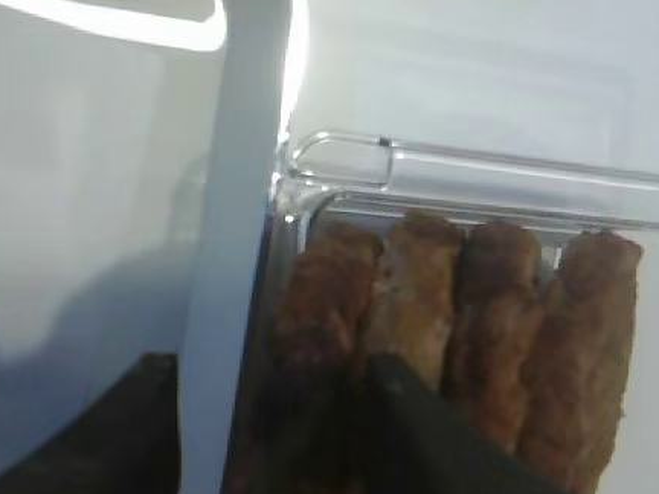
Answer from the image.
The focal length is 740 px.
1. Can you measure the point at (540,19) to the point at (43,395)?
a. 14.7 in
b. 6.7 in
b
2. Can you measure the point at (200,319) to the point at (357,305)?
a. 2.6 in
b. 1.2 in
a
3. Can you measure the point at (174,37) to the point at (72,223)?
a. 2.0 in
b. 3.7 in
a
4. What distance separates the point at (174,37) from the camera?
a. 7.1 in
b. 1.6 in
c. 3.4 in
a
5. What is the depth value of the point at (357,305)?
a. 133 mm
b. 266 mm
a
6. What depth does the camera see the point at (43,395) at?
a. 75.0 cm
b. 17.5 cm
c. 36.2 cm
b
